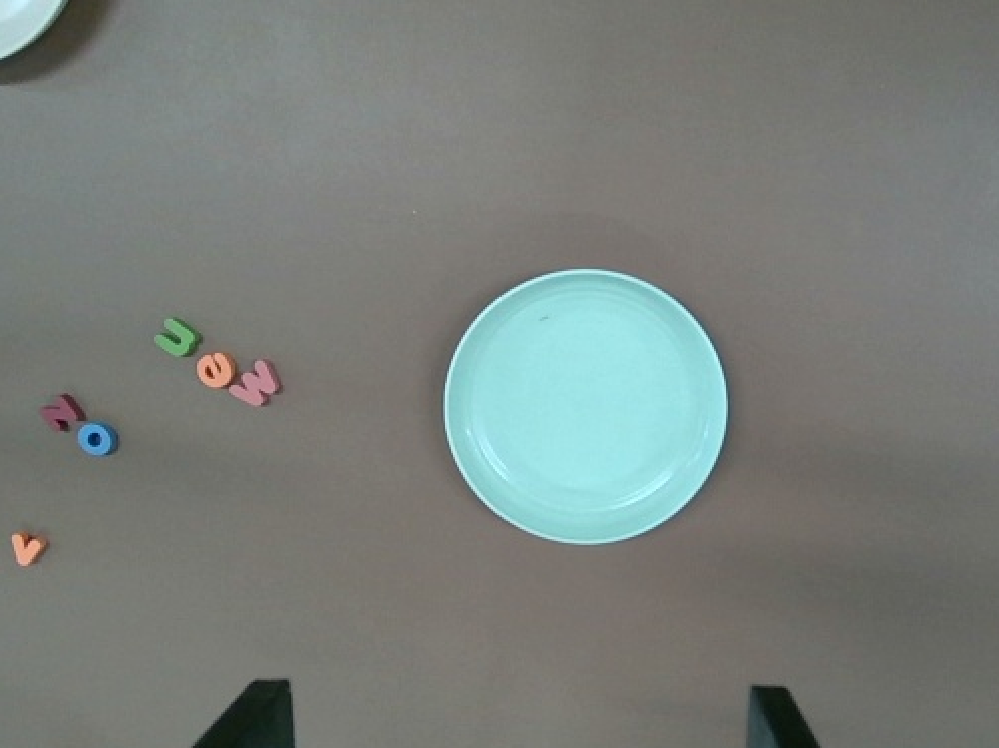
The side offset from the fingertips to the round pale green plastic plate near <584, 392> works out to 0.019 meters to the right.
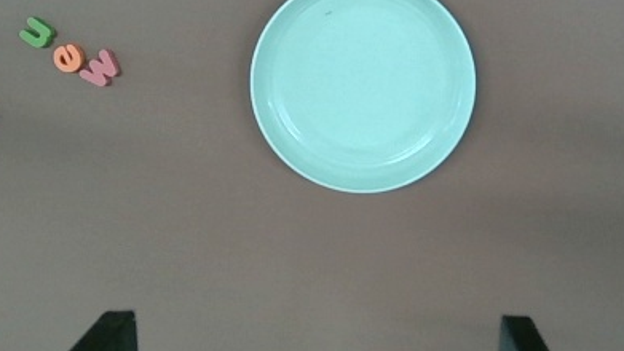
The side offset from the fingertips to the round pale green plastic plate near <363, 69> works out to 0.013 meters to the right.
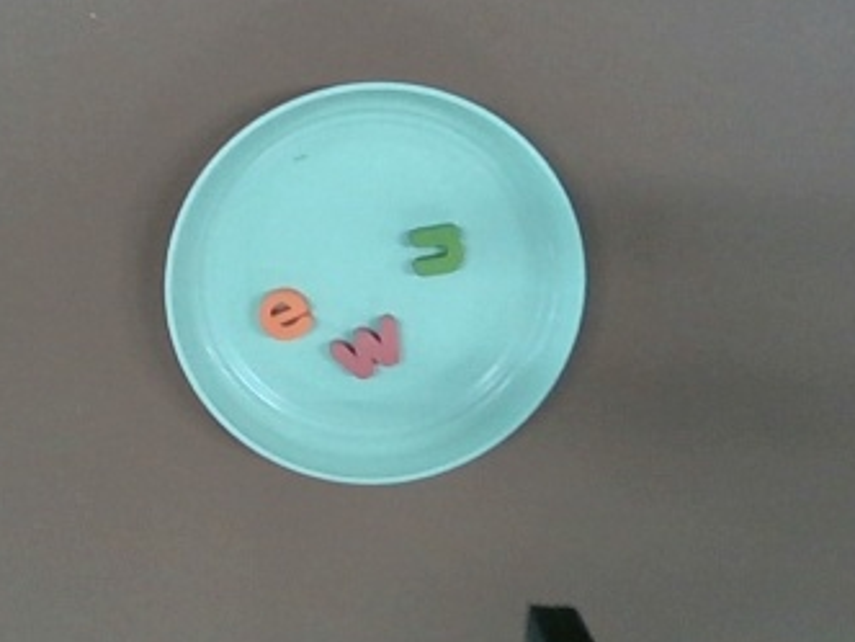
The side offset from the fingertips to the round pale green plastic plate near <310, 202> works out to 0.015 meters to the right.
